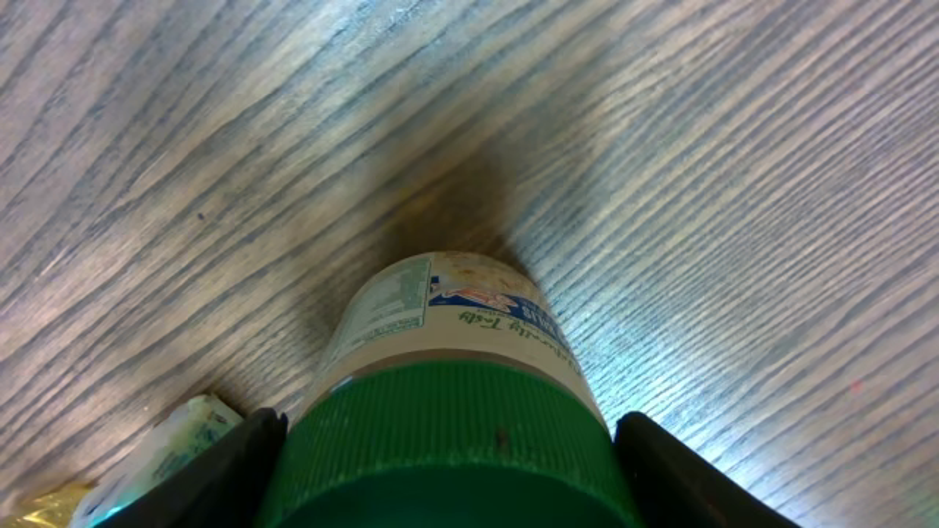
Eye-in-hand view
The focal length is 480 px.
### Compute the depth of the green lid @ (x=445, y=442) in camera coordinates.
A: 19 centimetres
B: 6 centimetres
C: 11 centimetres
B

